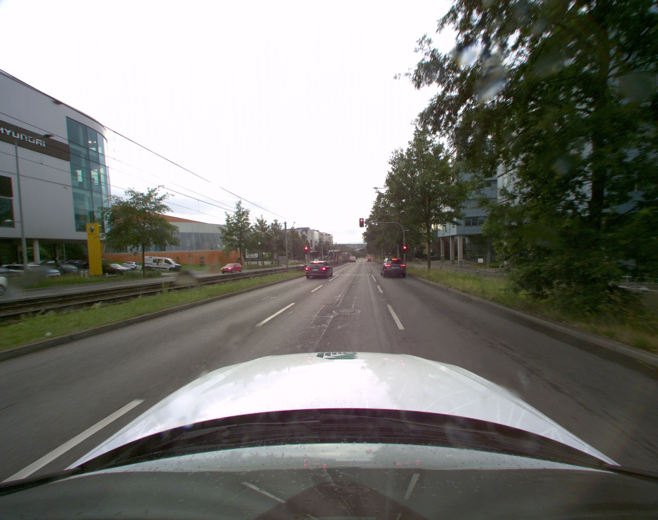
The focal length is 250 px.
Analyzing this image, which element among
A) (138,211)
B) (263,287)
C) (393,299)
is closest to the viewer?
(393,299)

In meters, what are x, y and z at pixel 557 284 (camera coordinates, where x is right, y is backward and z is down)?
(5.66, -6.23, 0.65)

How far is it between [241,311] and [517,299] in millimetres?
8234

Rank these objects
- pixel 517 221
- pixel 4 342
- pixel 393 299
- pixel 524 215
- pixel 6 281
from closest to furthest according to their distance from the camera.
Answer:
1. pixel 4 342
2. pixel 524 215
3. pixel 517 221
4. pixel 393 299
5. pixel 6 281

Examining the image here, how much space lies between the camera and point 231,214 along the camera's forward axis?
172 feet

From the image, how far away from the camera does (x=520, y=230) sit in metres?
6.92

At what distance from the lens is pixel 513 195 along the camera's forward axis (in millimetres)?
6718

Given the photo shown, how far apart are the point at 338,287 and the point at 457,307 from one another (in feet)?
22.5

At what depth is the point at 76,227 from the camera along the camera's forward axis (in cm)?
3198

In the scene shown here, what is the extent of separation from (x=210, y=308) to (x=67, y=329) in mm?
3170

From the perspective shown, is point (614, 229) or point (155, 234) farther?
point (155, 234)

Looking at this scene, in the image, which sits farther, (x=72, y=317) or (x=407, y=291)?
(x=407, y=291)

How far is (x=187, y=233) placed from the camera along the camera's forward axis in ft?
202

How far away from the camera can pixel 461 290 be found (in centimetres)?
1069

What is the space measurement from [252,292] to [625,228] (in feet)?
38.7

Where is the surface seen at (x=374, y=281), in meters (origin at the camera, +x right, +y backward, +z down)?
(2.79, -17.05, 1.55)

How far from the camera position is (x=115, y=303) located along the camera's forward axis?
29.0 ft

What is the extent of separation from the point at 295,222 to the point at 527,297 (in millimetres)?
33880

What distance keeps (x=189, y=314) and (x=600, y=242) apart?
985 cm

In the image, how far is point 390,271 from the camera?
20.1m

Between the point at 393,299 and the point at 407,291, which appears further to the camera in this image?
the point at 407,291

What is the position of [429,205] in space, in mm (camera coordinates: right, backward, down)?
(8096, -20675, -4437)

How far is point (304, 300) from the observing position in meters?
9.10
